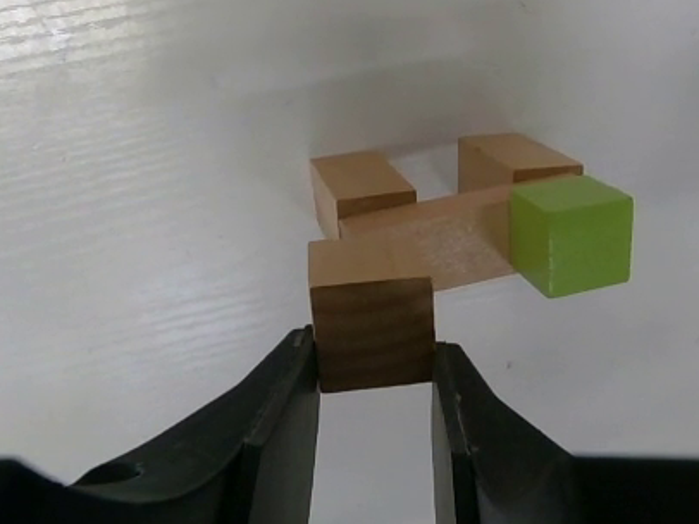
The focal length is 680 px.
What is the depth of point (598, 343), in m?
0.308
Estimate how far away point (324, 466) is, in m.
0.293
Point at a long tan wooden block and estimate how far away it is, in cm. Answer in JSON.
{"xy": [355, 183], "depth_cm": 20.9}
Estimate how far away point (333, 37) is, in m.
0.225
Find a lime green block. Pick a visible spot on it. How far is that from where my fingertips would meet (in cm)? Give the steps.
Where the fingertips would meet: at (375, 350), depth ~ 14.9 cm
Lime green block: at (569, 221), depth ~ 17.5 cm
Ahead = object depth - fingertip depth = 17.5 - 14.9 = 2.6 cm
Right of the fingertips ~ 4.9 cm
Down from the fingertips ~ -3.0 cm
Distance = sqrt(ahead**2 + right**2 + down**2) = sqrt(2.6**2 + 4.9**2 + (-3.0)**2) = 6.3 cm
